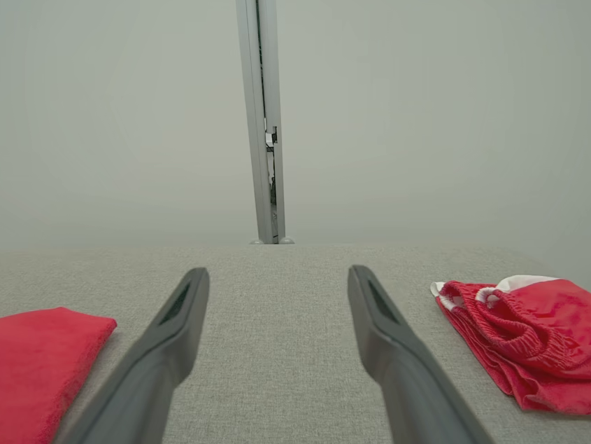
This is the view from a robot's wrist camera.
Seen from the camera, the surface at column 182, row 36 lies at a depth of 686mm.
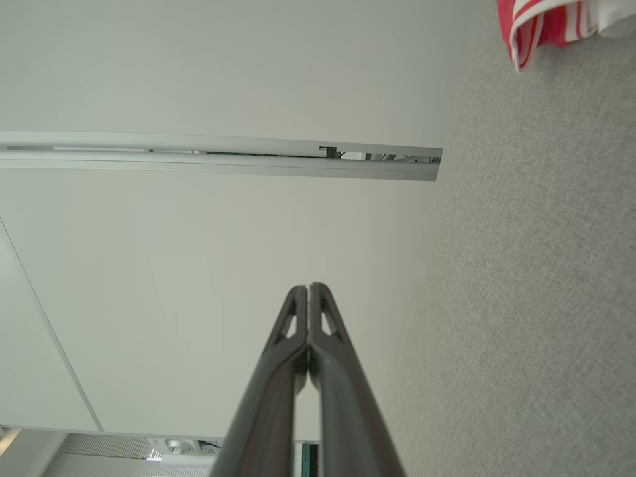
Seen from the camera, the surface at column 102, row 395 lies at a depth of 984mm.
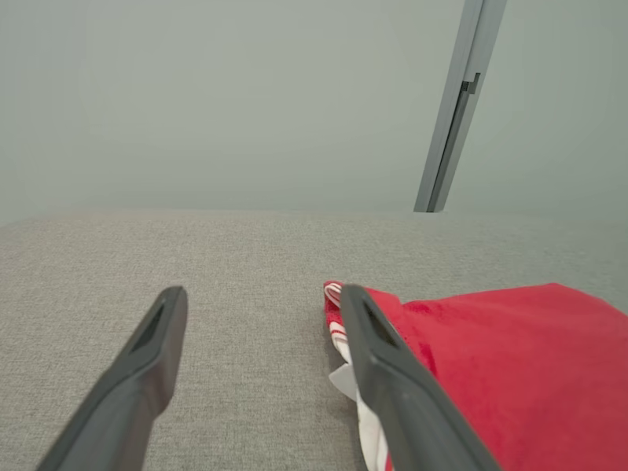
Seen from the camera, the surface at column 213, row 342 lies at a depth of 255mm.
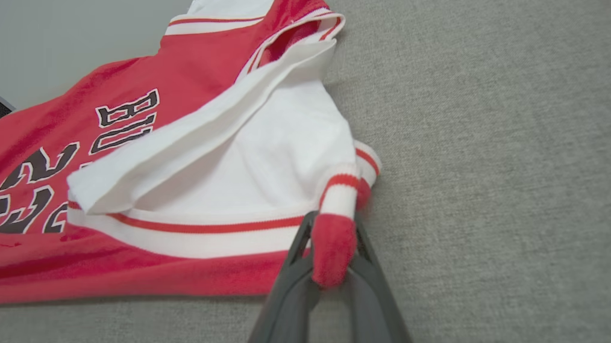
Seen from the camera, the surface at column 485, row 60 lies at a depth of 142mm.
